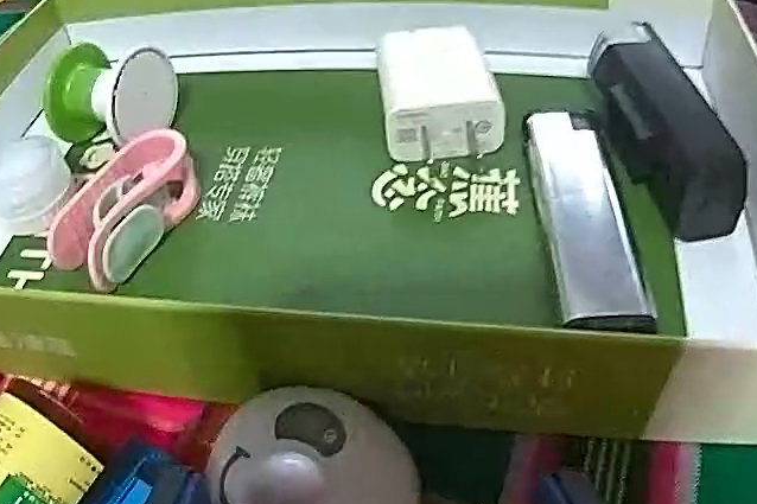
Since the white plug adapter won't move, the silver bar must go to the left in the image to meet it.
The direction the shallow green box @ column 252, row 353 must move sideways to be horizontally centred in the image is right.
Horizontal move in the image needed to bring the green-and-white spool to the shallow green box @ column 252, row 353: right.
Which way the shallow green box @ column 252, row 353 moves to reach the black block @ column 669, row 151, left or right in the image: right.
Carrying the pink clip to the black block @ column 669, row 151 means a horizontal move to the right in the frame.
